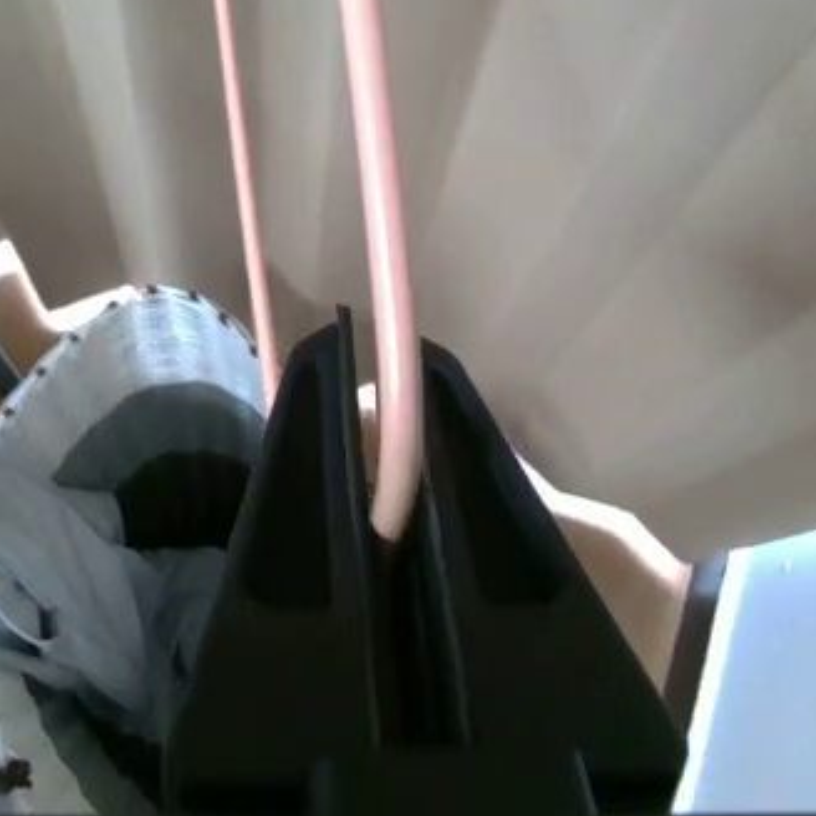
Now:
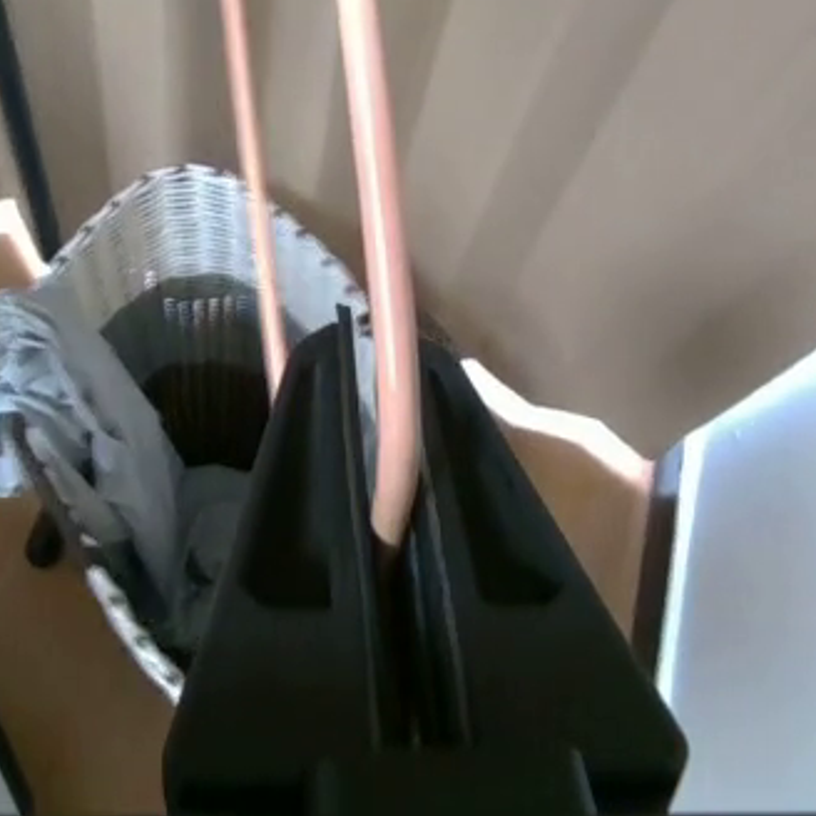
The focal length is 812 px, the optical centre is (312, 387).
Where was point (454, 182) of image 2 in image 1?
[473, 287]
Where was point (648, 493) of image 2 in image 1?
[683, 596]
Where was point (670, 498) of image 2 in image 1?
[707, 607]
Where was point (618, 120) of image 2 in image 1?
[661, 254]
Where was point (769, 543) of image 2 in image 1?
[802, 716]
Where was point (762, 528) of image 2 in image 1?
[796, 694]
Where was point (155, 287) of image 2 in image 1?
[134, 396]
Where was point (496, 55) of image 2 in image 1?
[515, 182]
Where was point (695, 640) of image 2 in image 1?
[709, 793]
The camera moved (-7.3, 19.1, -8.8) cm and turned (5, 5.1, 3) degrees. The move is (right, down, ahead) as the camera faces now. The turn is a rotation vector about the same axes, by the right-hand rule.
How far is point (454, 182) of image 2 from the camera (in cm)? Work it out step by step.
Match in image 1: (473, 287)
Lens distortion: small
Corrected for the turn = (473, 287) rotated by (-5, -5.1, -3) degrees = (395, 353)
Shift in y = 353 − 182 = 171 px
Pixels from centre = 353 − 387 = -34 px
Depth = (focal length × move down − pixels from centre × move ahead) / shift = (812 × 19.1 − (-34) × (-8.8)) / 171 = (15509.2 − 299.2) / 171 = 15210 / 171 = 88.9 cm
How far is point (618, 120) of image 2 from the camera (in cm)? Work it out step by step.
Match in image 1: (661, 254)
Lens distortion: small
Corrected for the turn = (661, 254) rotated by (-5, -5.1, -3) degrees = (570, 314)
Shift in y = 314 − 120 = 194 px
Pixels from centre = 314 − 387 = -73 px
Depth = (focal length × move down − pixels from centre × move ahead) / shift = (812 × 19.1 − (-73) × (-8.8)) / 194 = (15509.2 − 642.4) / 194 = 14866.8 / 194 = 76.6 cm
